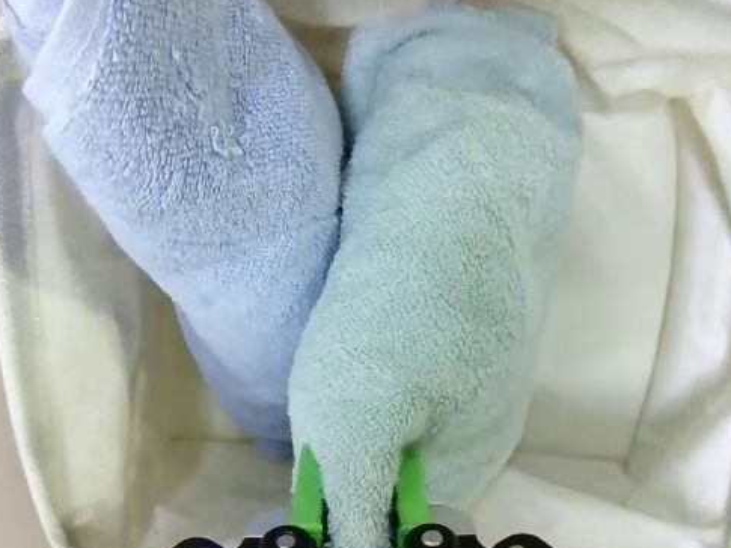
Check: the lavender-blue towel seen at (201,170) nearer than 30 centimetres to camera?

Yes

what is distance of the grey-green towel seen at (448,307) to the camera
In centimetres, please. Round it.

14 centimetres from the camera.

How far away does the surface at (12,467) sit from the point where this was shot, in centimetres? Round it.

Its depth is about 31 centimetres.

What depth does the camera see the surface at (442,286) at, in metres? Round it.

0.14 metres from the camera.

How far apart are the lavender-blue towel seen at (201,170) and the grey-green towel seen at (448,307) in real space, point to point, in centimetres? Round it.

The distance is about 7 centimetres.

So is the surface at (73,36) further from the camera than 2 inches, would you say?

Yes

